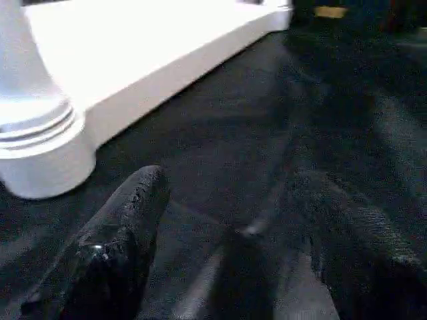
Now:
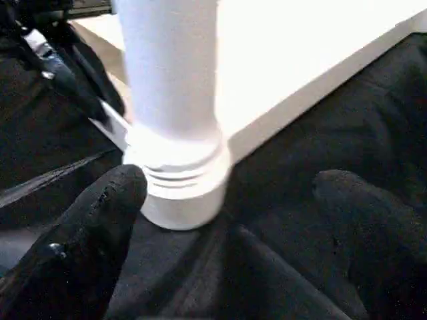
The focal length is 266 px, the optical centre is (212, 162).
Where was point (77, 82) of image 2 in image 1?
out of view
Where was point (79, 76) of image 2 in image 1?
out of view
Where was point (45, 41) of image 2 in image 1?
out of view
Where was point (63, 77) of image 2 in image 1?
out of view
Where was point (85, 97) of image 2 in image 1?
out of view
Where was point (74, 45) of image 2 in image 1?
out of view
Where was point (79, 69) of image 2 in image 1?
out of view
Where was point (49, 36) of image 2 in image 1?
out of view
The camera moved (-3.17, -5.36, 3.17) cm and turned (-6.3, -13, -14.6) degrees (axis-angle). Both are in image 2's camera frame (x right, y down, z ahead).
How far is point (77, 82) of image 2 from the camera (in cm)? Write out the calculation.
Match in image 1: out of view, so can't triangulate
Depth by eye ≈ 17.2 cm
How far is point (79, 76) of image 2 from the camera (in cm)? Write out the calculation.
Match in image 1: out of view, so can't triangulate
Depth by eye ≈ 17.5 cm
